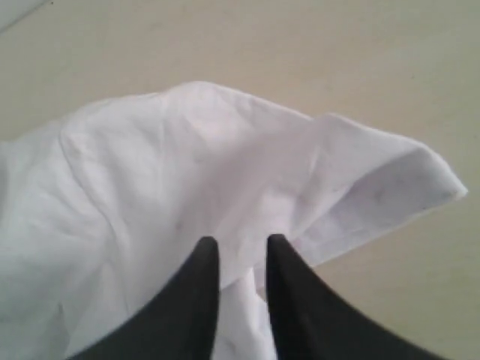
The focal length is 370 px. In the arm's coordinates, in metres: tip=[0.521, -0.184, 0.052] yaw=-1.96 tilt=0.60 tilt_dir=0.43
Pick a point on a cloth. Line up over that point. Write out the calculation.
Cloth: pixel (112, 190)
Where the gripper would land: (291, 242)
Offset right in the image ≈ -0.093 m
Offset up in the image ≈ 0.020 m
Image right, in the arm's axes = (cos(yaw), sin(yaw)) = (cos(-1.96), sin(-1.96)) = (-0.379, -0.925)
Image up, in the arm's axes = (-sin(yaw), cos(yaw)) = (0.925, -0.379)
Move = offset right × image right + offset up × image up = -0.093 × (-0.379, -0.925) + 0.020 × (0.925, -0.379) = (0.054, 0.078) m
New position = tip + move = (0.521, -0.184) + (0.054, 0.078) = (0.575, -0.106) m
Length of the move = √(0.054² + 0.078²) = 0.095 m
Lined up before the move (within 0.02 m)? 0.095 ≥ 0.02, so no
